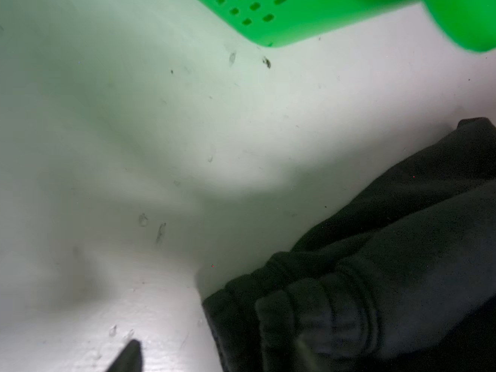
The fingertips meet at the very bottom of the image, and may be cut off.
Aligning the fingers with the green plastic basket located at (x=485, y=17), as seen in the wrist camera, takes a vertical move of 98 millimetres up.
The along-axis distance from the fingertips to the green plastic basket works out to 9 millimetres.
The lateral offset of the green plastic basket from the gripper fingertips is 64 millimetres to the right.
